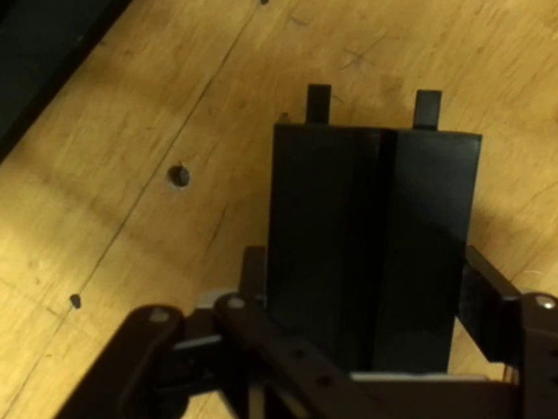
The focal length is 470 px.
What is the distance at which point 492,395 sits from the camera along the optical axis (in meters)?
0.092

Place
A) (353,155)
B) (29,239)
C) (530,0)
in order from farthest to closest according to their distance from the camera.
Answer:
1. (29,239)
2. (530,0)
3. (353,155)

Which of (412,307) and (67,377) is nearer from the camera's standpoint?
(412,307)

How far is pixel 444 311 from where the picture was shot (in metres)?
0.153

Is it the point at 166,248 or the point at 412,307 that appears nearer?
the point at 412,307

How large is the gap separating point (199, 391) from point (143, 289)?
0.092 m

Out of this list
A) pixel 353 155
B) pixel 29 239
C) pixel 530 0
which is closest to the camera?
pixel 353 155

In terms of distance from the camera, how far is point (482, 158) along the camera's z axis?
0.186 meters

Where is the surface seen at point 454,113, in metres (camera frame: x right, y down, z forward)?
(0.068, -0.037, 0.184)

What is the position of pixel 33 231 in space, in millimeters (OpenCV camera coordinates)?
(-104, 9, 198)

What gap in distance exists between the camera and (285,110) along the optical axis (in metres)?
0.187

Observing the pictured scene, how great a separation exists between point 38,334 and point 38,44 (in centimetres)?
12.1

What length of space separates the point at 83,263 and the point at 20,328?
42 millimetres

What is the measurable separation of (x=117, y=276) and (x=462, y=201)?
0.139 m

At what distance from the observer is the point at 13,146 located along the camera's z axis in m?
0.190

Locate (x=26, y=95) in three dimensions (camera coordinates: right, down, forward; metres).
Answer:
(-0.095, -0.043, 0.176)

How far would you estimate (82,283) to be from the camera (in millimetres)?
201

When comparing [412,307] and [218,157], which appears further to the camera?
[218,157]

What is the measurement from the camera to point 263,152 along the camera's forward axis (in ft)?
0.622

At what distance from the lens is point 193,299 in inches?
7.87

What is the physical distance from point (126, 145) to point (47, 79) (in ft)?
0.121

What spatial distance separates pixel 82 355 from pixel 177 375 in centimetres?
11.5

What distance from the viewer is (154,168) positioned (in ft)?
0.630
